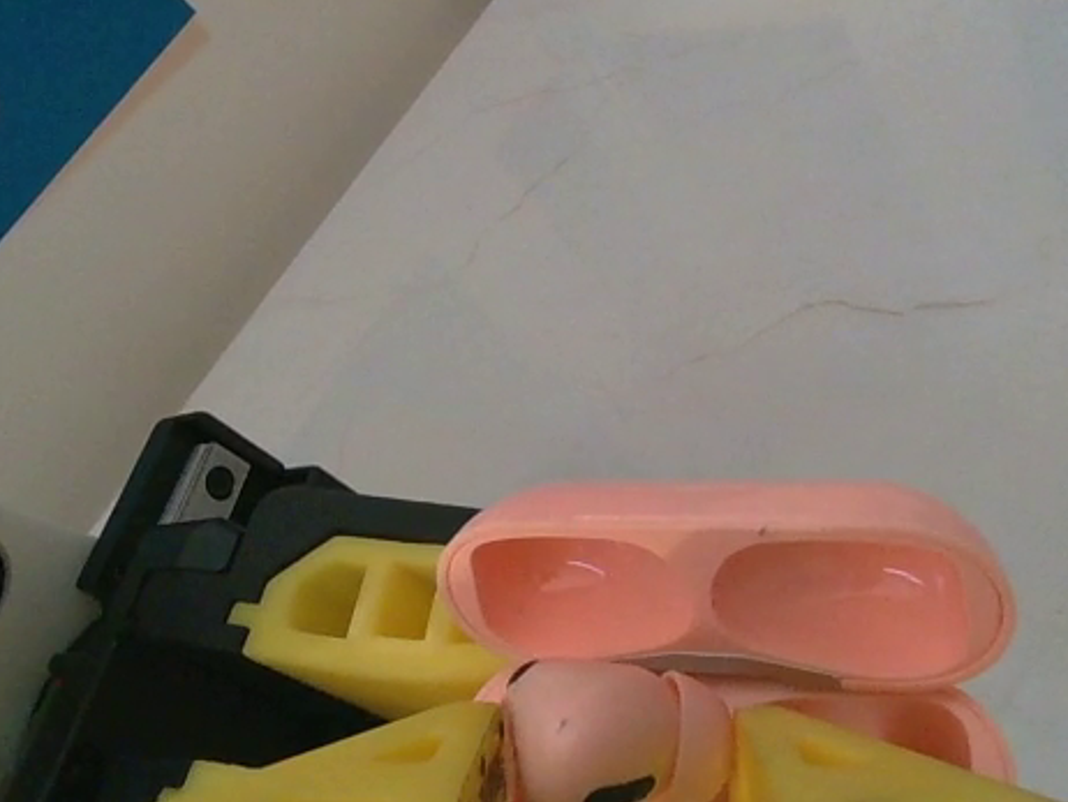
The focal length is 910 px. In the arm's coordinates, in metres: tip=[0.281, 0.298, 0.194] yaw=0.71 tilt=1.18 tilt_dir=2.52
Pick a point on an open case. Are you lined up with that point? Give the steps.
Open case: at (842, 597)
Where the gripper would land if lowered straight down: (618, 748)
Gap right in the picture ≈ 0.025 m
Gap up in the picture ≈ 0.012 m
Picture right, in the arm's axes = (cos(yaw), sin(yaw)) = (cos(0.71), sin(0.71)) = (0.758, 0.652)
Picture up, in the arm's axes = (-sin(yaw), cos(yaw)) = (-0.652, 0.758)
Move = gap right · picture right + gap up · picture up = 0.025 · (0.758, 0.652) + 0.012 · (-0.652, 0.758) = (0.011, 0.025) m
New position = tip + move = (0.281, 0.298) + (0.011, 0.025) = (0.292, 0.323) m
Length of the move = √(0.011² + 0.025²) = 0.027 m
Lined up (within 0.02 m)? 0.027 ≥ 0.02, so no
